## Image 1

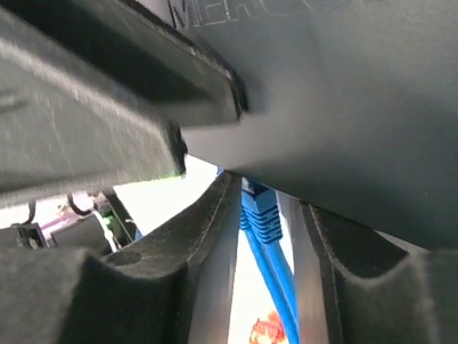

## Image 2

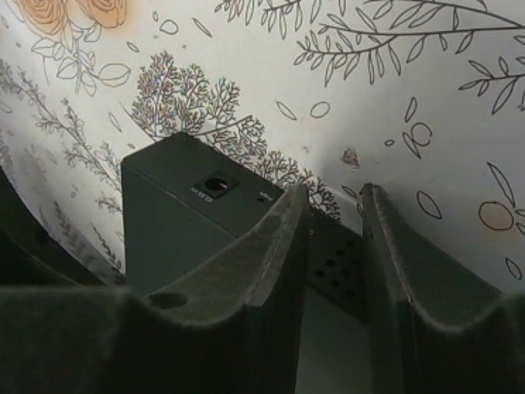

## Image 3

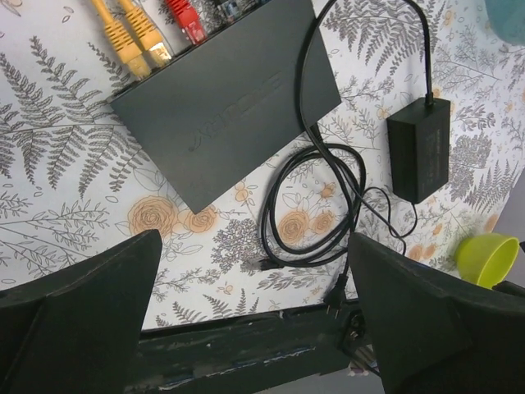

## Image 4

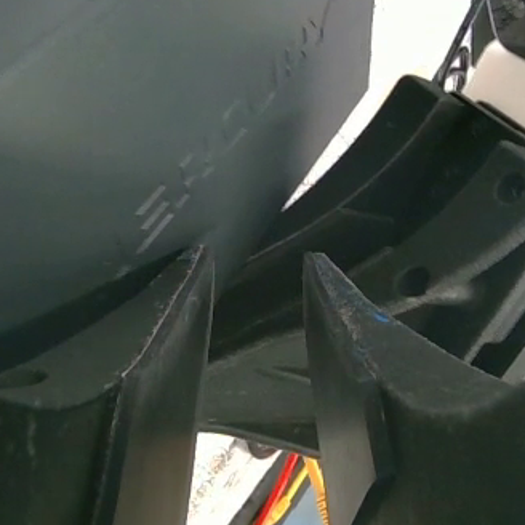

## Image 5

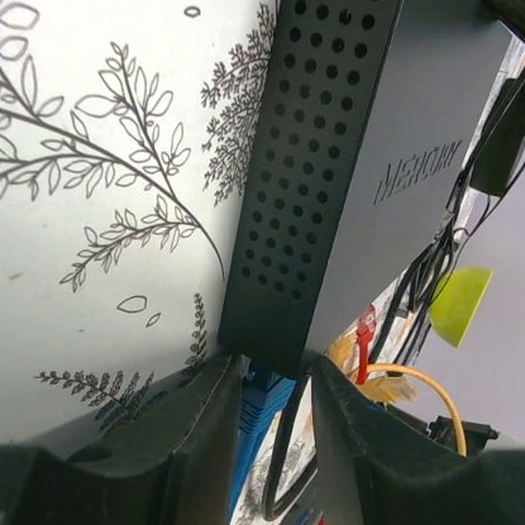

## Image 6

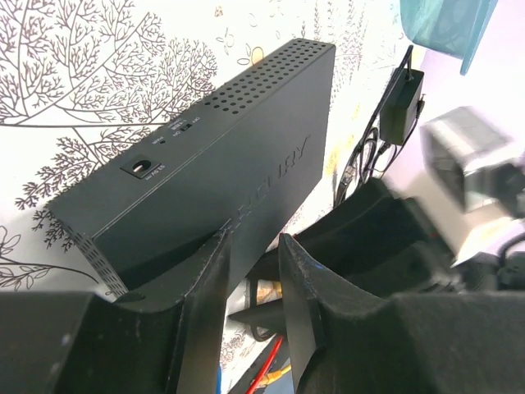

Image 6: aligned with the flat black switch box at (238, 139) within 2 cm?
no
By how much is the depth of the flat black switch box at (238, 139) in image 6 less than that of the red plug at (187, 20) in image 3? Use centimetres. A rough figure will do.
7 cm
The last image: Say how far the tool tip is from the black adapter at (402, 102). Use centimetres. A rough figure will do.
36 cm
